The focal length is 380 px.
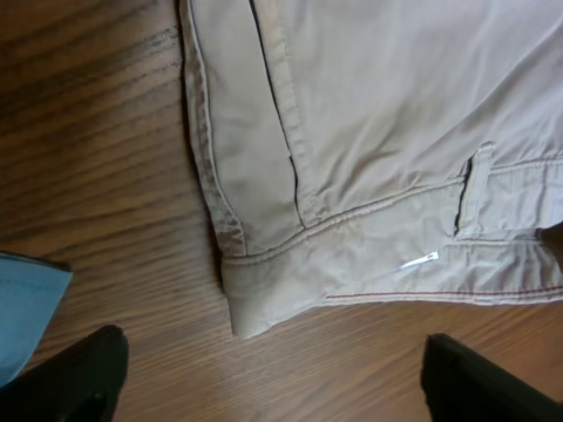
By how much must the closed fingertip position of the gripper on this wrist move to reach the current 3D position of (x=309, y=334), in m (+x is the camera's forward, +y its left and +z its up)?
(0.125, -0.018, -0.037)

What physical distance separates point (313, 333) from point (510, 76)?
0.17 metres

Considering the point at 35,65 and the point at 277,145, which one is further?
the point at 277,145

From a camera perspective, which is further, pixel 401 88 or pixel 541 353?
pixel 541 353

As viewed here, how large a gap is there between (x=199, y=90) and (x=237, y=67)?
0.02 m

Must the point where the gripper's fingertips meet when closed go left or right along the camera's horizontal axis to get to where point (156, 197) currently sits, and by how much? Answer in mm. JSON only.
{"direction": "left", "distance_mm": 48}

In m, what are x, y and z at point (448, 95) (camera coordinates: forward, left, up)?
(0.168, -0.074, 0.051)

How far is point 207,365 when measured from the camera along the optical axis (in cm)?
20.3

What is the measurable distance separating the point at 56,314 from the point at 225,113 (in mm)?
112

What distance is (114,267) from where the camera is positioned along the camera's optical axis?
0.16 meters

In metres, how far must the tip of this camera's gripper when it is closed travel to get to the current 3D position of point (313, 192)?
0.09

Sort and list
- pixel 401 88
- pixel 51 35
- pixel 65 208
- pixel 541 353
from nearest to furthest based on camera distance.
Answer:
pixel 51 35, pixel 65 208, pixel 401 88, pixel 541 353

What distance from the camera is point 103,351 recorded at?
0.08 meters

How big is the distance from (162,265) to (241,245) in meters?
0.04

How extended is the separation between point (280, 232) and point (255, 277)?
0.02m

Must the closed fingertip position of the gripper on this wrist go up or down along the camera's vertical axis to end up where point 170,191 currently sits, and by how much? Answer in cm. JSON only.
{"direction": "up", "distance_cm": 4.2}

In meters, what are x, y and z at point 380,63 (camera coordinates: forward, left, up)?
(0.155, -0.040, 0.060)

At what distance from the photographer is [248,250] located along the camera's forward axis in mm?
168

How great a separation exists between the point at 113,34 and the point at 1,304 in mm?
112

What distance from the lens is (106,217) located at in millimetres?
148

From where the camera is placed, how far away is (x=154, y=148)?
14.3 centimetres

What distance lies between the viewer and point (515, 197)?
211mm

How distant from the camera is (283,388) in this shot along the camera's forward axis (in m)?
0.23

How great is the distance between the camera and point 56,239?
0.478ft

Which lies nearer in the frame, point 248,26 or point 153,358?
point 248,26

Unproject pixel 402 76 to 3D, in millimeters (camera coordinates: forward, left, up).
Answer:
(160, -51, 56)

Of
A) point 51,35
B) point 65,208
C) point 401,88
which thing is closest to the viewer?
point 51,35
